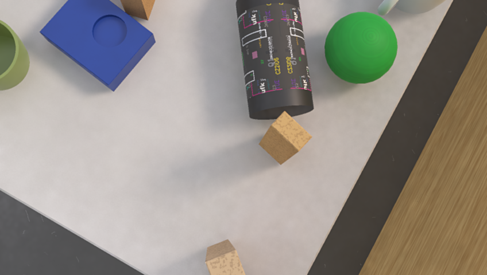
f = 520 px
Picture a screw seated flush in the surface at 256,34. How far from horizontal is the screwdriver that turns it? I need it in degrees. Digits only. 55
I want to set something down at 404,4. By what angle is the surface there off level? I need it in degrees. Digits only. 85
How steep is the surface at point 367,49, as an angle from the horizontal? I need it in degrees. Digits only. 23
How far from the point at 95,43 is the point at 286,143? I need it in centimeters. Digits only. 21
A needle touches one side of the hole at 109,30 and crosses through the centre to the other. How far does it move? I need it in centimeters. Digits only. 3
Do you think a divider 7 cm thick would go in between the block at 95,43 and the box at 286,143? yes
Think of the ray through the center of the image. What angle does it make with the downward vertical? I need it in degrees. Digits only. 9
